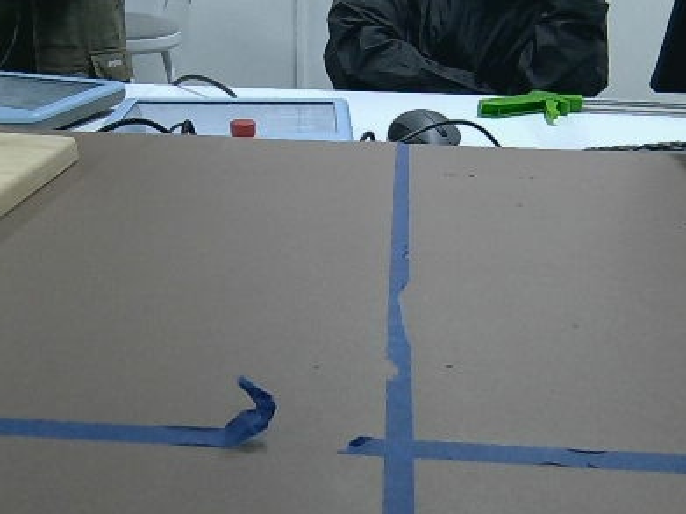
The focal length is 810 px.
Operator: What's the camera's distance to the point at (x=41, y=137)?
Robot: 57.3 centimetres
Operator: what is distance of the point at (x=486, y=65) to the camera
Robot: 135.7 centimetres
Operator: What's the camera's distance to the point at (x=402, y=341)?
Robot: 35.4 centimetres
Operator: Does the point at (x=285, y=18) sit beyond the 500 centimetres mark from the camera?
Robot: no
Operator: Find the depth of the point at (x=497, y=227).
Robot: 48.7 centimetres
Operator: which is deeper the point at (x=35, y=421) or the point at (x=362, y=358)
Robot: the point at (x=362, y=358)
